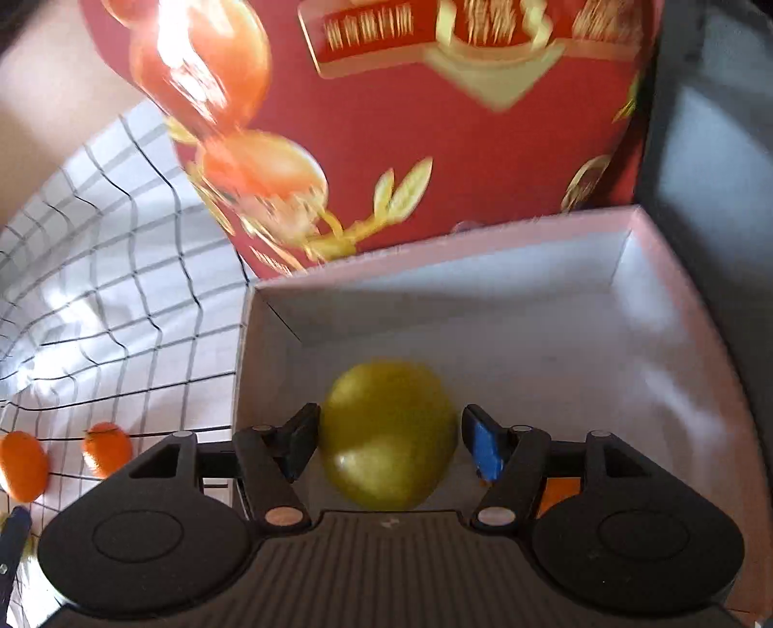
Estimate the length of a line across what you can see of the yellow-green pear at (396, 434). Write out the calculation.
Actual span ≈ 4.7 cm
Endpoints: (320, 431), (457, 438)
Span in the image = √((457 - 320)² + (438 - 431)²) = 137 px
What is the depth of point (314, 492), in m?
0.152
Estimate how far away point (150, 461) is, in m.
0.068
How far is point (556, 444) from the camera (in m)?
0.084
